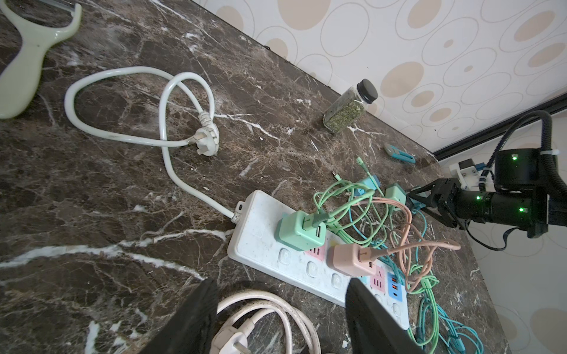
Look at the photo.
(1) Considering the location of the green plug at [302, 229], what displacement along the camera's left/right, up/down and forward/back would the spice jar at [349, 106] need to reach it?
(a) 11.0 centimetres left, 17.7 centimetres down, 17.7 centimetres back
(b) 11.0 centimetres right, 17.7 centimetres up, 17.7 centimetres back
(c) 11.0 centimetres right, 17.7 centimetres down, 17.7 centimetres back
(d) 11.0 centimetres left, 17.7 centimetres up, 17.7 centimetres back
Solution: a
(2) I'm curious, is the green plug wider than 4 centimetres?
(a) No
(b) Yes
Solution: b
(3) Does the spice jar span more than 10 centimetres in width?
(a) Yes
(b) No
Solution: b
